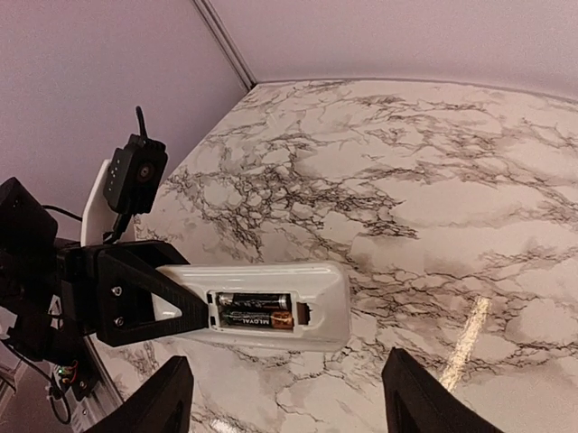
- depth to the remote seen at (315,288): 150mm
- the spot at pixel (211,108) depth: 795mm
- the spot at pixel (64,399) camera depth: 346mm
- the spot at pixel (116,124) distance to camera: 619mm
